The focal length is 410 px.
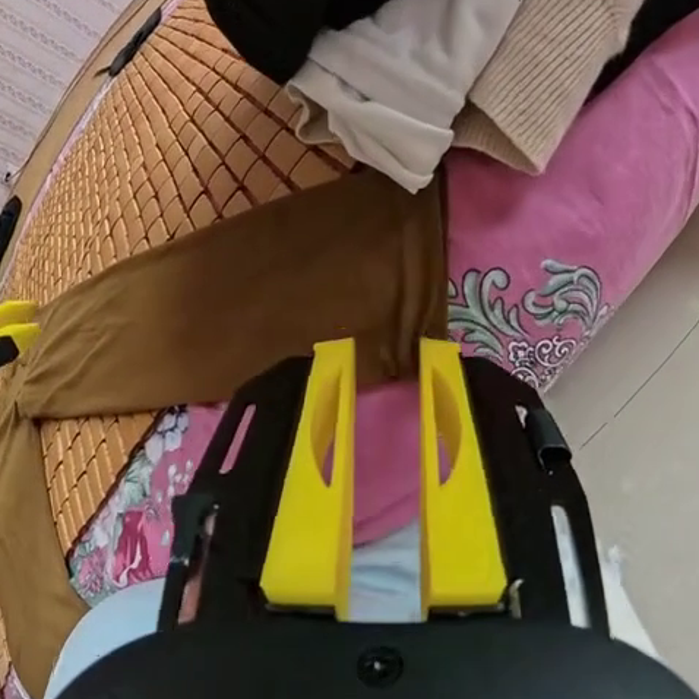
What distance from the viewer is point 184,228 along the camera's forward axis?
0.991 ft

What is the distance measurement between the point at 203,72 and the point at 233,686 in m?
0.50

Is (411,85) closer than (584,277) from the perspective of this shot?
Yes

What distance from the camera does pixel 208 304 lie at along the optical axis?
0.26 m

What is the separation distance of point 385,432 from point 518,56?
173mm

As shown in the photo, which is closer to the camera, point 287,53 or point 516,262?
point 287,53

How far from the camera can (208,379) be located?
23.9 centimetres

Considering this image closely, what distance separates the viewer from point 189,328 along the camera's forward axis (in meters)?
0.26

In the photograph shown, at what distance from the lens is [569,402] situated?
2.023 ft

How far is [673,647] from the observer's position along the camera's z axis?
0.40 meters

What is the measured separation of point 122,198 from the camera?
1.337 ft

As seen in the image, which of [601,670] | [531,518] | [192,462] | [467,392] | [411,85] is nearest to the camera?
[601,670]

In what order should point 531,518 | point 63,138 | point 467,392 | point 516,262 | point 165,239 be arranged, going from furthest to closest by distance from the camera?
point 63,138 > point 165,239 > point 516,262 > point 467,392 > point 531,518

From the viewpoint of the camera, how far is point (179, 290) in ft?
0.92

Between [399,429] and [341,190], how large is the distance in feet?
0.41

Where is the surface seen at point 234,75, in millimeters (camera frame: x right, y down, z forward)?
(-110, -249, 323)

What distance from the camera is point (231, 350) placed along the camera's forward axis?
0.23 m

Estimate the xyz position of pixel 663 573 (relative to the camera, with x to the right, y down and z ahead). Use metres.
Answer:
(0.468, 0.346, 0.455)

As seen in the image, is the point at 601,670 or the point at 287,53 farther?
the point at 287,53

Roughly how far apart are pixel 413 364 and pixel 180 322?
16.8cm

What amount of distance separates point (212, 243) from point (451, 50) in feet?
0.64

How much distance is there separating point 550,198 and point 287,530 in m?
0.18

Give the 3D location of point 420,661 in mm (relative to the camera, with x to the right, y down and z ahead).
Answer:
(8, 40, 44)
